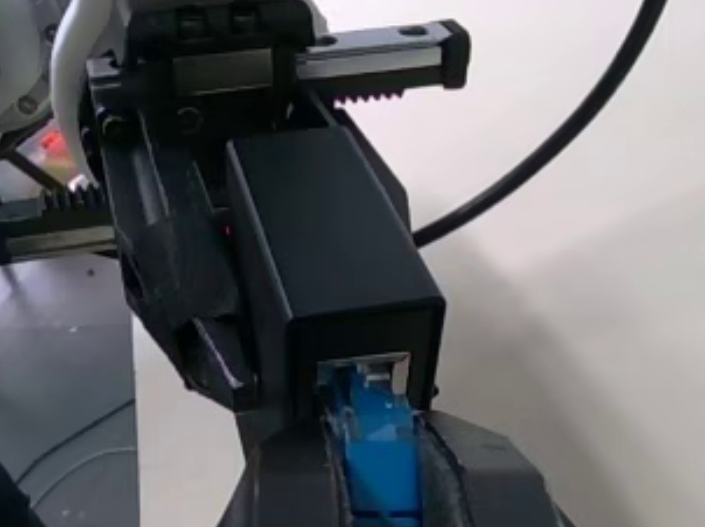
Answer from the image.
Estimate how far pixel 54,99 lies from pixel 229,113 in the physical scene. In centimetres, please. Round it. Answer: 4cm.
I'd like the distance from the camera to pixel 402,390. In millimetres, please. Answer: 114mm.
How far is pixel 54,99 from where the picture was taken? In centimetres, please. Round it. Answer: 19cm.
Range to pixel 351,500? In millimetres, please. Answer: 82mm.
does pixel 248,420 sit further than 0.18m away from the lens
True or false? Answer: False.
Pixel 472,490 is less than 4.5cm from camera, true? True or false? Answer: False.
